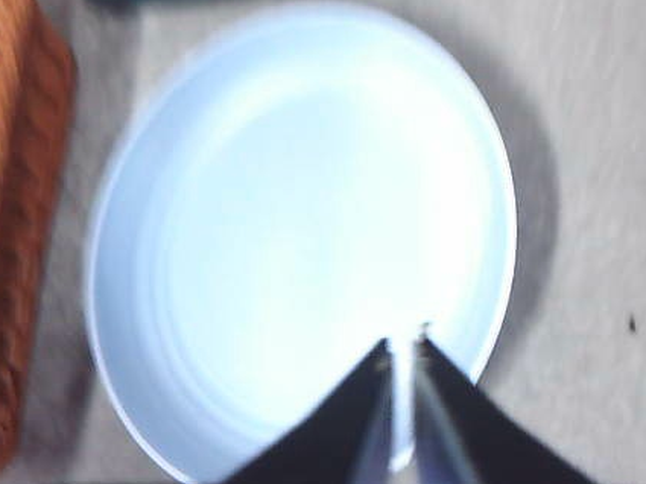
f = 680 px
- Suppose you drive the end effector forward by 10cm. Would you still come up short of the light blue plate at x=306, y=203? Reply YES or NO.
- YES
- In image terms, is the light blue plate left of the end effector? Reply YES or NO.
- YES
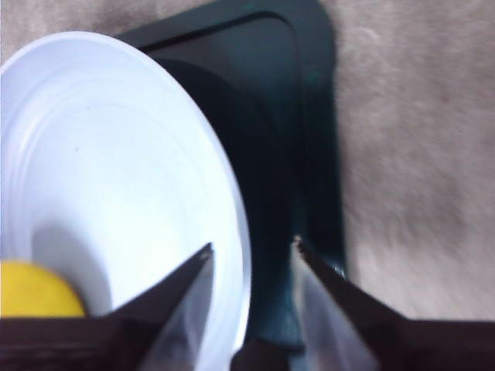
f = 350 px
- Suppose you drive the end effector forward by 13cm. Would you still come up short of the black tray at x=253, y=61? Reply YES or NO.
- NO
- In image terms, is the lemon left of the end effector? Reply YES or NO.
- YES
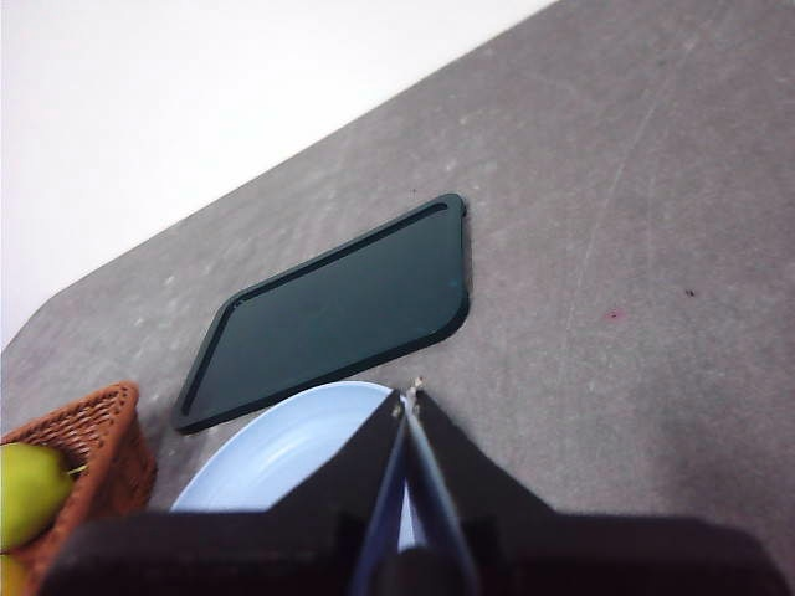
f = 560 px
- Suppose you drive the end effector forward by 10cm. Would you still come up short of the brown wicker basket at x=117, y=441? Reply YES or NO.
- YES
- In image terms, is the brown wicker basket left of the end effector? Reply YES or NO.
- YES
